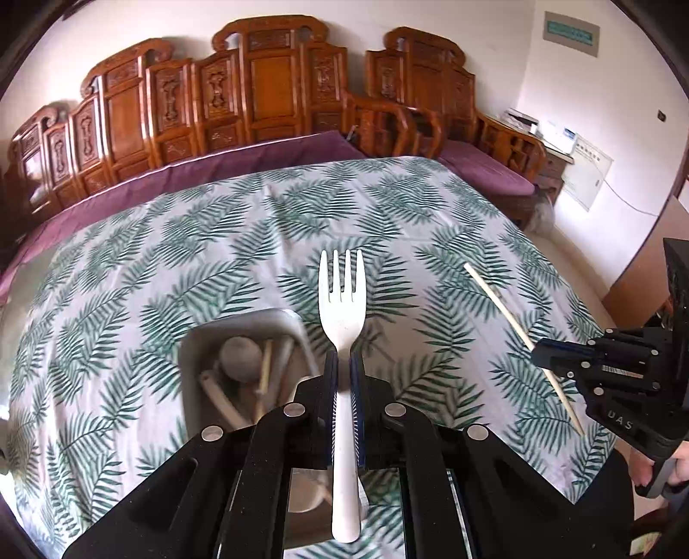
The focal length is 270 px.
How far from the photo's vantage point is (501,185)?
2.924ft

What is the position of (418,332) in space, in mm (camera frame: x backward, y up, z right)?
(-305, -47, 89)

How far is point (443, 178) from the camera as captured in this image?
60.0 centimetres

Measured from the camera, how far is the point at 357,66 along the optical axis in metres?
0.940

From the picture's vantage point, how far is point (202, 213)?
441 millimetres

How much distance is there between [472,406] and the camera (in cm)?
24.5

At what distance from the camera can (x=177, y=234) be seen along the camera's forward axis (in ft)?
1.303

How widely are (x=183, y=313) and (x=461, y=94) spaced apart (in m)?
1.676

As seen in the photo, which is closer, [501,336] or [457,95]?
[501,336]

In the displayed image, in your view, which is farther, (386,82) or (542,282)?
(386,82)

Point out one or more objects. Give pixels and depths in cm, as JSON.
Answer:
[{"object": "grey rectangular utensil box", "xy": [190, 344], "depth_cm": 22.2}, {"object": "white plastic fork", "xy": [342, 310], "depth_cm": 13.9}]

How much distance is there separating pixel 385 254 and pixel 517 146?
1.239 meters

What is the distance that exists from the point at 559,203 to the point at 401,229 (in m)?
1.692

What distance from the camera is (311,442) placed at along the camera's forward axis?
68 mm

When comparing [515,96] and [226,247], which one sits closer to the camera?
[226,247]

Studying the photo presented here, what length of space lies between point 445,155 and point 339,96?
1.841ft

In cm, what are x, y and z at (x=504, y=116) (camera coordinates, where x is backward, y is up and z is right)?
(-124.7, 119.1, 108.4)

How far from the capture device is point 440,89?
3.485ft
